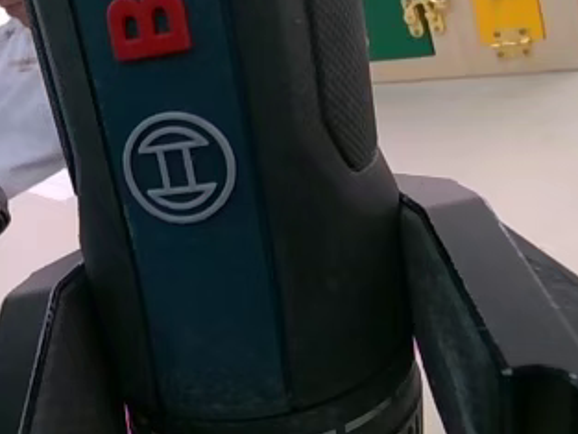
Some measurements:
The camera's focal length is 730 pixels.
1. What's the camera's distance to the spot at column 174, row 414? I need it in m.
approximately 0.081 meters
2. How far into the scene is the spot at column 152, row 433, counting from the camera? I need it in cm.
approximately 8.3 centimeters
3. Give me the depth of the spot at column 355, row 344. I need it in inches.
approximately 3.2 inches
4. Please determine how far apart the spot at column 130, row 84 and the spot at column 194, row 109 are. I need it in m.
approximately 0.007 meters
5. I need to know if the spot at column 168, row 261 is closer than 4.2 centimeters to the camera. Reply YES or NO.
NO
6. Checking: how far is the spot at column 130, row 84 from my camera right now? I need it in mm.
approximately 68 millimeters
